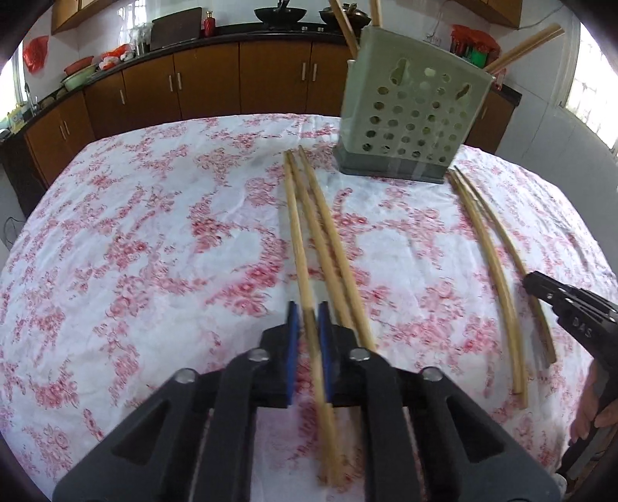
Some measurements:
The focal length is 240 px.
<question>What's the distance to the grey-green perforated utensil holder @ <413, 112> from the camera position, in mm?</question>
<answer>Estimated at 162 mm.</answer>
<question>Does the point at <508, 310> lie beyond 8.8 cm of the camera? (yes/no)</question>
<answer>Yes</answer>
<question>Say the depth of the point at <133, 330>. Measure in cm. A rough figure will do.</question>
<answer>About 11 cm from the camera.</answer>
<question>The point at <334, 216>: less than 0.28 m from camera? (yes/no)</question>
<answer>Yes</answer>
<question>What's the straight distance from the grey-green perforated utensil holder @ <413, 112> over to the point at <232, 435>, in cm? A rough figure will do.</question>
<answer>Somewhere around 23 cm.</answer>
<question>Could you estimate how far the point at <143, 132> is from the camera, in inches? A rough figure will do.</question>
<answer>That's 10 in.</answer>
